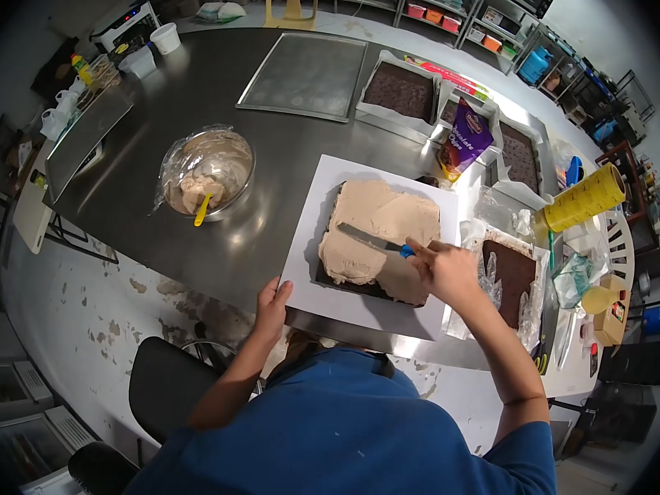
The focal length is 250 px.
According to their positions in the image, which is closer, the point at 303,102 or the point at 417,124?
the point at 417,124

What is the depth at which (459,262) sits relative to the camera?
1.024 ft

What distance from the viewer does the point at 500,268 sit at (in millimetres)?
532

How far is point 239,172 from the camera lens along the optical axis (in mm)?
569

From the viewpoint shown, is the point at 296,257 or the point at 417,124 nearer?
the point at 296,257

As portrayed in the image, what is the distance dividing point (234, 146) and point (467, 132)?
535 mm

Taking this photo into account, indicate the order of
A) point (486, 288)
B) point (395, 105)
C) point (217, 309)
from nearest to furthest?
point (486, 288)
point (395, 105)
point (217, 309)

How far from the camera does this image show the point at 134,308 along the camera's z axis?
1.175 m

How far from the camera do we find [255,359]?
35.4cm

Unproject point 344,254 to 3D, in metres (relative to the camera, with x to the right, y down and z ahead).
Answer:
(0.023, 0.011, 0.402)

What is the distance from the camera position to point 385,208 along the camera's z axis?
42.8cm

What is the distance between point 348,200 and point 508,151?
62.9cm

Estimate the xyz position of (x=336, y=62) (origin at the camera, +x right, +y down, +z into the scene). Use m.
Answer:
(0.026, -0.620, 0.682)

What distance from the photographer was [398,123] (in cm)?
57.4

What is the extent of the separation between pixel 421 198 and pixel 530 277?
42.6cm

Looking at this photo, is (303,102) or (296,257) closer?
(296,257)

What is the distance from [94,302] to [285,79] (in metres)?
1.814

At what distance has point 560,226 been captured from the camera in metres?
0.549

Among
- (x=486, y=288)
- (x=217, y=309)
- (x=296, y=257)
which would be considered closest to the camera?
(x=296, y=257)

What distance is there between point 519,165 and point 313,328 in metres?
0.801

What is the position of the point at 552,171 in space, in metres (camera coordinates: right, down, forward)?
(0.857, -0.289, 0.652)

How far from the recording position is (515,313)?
514 millimetres

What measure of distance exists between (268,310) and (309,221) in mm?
171
